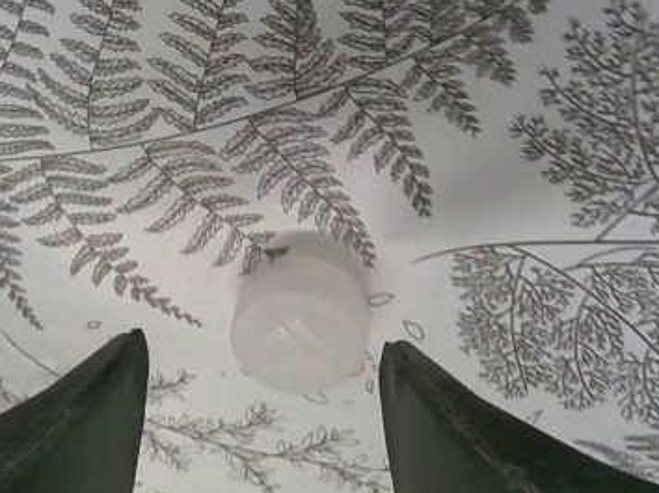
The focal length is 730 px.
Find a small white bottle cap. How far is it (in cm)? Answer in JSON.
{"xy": [300, 317], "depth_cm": 17.6}
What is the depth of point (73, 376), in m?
0.117
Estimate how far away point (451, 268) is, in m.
0.168
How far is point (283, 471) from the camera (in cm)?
20.9
